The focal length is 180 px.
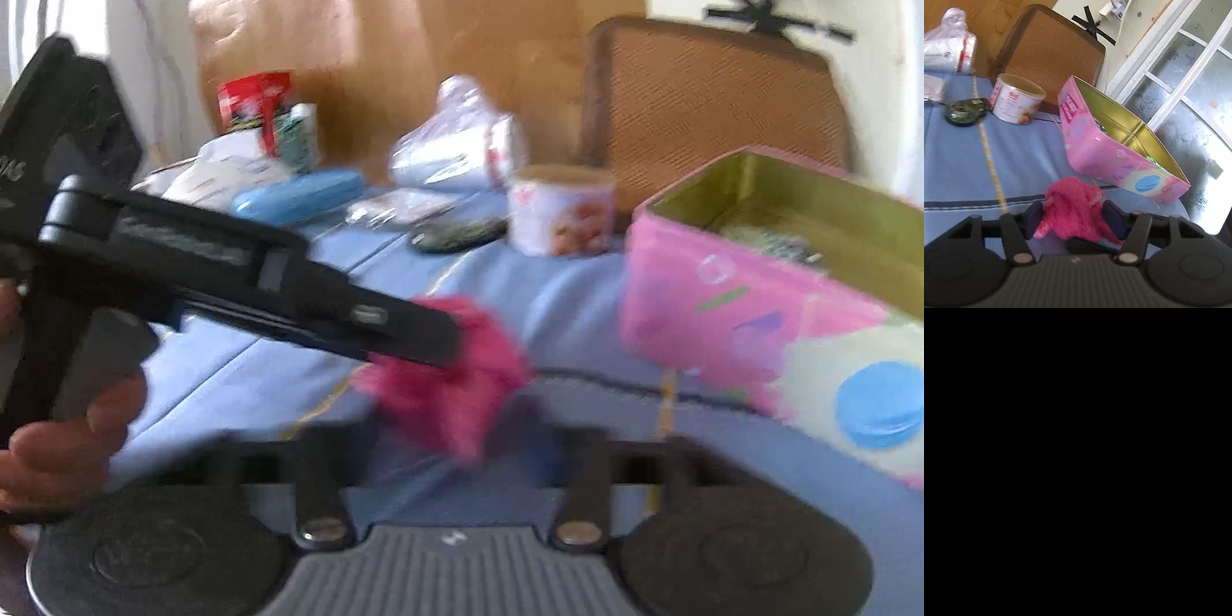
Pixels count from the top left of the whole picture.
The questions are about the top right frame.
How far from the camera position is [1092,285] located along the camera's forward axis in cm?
4.4

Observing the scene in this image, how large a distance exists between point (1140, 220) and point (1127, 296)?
2.10 inches

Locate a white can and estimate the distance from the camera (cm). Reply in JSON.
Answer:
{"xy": [1016, 101], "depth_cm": 23.8}

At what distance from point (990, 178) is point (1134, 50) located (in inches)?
29.43

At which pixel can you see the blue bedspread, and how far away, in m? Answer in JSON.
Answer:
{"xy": [951, 161], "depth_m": 0.145}

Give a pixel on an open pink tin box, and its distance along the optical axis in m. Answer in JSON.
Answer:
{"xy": [1095, 145], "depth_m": 0.235}

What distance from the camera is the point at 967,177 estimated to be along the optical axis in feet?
0.476

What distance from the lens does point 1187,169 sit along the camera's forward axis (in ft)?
1.744

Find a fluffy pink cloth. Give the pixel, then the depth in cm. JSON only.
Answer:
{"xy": [1073, 211], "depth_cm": 13.9}

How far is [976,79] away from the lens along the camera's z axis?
12.45 inches

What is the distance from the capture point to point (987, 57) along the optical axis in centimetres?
36.9

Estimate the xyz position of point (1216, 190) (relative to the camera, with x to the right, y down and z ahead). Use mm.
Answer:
(469, 114, 454)

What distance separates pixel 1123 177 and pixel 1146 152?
0.965ft

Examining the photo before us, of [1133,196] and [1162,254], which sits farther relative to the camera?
[1133,196]

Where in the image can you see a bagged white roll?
(939, 53)

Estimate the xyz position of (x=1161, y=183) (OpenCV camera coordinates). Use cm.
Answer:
(15.9, 5.6, 31.0)

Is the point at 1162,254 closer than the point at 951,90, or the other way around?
the point at 1162,254

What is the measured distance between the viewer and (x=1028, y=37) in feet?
1.225

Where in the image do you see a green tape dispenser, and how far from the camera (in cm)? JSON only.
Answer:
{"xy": [963, 111], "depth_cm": 19.1}

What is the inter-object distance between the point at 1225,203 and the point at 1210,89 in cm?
39.6

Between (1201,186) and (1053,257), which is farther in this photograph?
(1201,186)

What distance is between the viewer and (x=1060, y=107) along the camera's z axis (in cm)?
40.0

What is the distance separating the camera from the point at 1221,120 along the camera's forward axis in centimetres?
44.7
